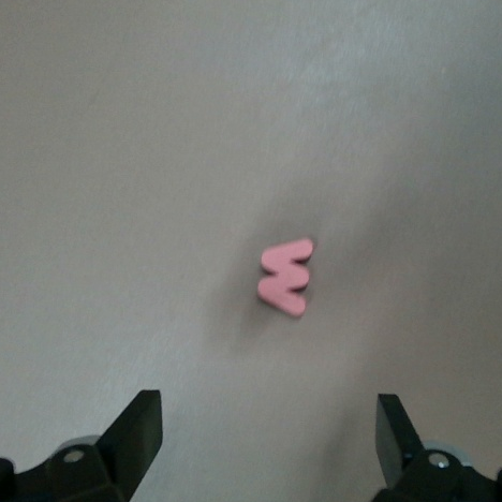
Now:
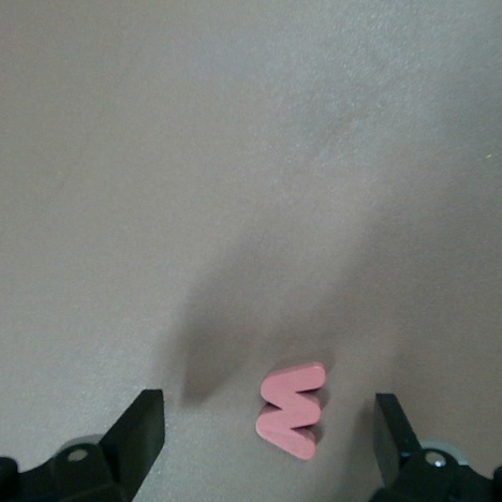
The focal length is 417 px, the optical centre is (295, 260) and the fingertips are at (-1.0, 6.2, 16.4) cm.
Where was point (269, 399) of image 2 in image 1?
[267, 268]
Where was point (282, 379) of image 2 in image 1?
[278, 252]
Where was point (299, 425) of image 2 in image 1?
[292, 288]
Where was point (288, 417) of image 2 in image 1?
[283, 283]
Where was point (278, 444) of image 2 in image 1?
[275, 305]
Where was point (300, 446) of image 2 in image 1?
[293, 306]
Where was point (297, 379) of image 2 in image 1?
[290, 251]
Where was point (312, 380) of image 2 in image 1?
[303, 252]
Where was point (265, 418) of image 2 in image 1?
[264, 284]
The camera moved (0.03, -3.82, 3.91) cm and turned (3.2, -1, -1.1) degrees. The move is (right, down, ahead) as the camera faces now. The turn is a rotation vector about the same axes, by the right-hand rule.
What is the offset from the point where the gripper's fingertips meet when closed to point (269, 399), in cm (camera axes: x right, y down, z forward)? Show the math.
In image 1: (267, 268)
Lens distortion: small
With the camera's turn undone = (267, 268) rotated by (-3.2, 1, 1.1) degrees = (274, 291)
Parallax in y = 291 - 399 = -108 px
Pixels from centre = 291 - 260 = 31 px
Depth = (focal length * move down - pixels from centre * move ahead) / parallax = (417 * (-3.82) - 31 * 3.91) / (-108) = (-1592.94 - 121.21) / (-108) = -1714.15 / (-108) = 15.9 cm
Right of the camera = (x - centre x) * depth / focal length = (269 - 295) * 15.9 / 417 = -1.0 cm
Down from the camera = (y - centre y) * depth / focal length = (399 - 260) * 15.9 / 417 = 5.3 cm
Offset = (right, down, depth) - fingertips = (-1.0, 5.3, 15.9) - (-1.0, 6.2, 16.4) = (0.0, -0.9, -0.5) cm
Would closing now pinch that exact spot? yes
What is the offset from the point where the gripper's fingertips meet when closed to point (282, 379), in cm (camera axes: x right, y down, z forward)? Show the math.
In image 1: (278, 252)
Lens distortion: small
With the camera's turn undone = (278, 252) rotated by (-3.2, 1, 1.1) degrees = (285, 275)
Parallax in y = 275 - 379 = -104 px
Pixels from centre = 275 - 260 = 15 px
Depth = (focal length * move down - pixels from centre * move ahead) / parallax = (417 * (-3.82) - 15 * 3.91) / (-104) = (-1592.94 - 58.65) / (-104) = -1651.59 / (-104) = 15.9 cm
Right of the camera = (x - centre x) * depth / focal length = (282 - 295) * 15.9 / 417 = -0.5 cm
Down from the camera = (y - centre y) * depth / focal length = (379 - 260) * 15.9 / 417 = 4.5 cm
Offset = (right, down, depth) - fingertips = (-0.5, 4.5, 15.9) - (-1.0, 6.2, 16.4) = (0.5, -1.7, -0.5) cm
Would closing now pinch that exact spot? maybe
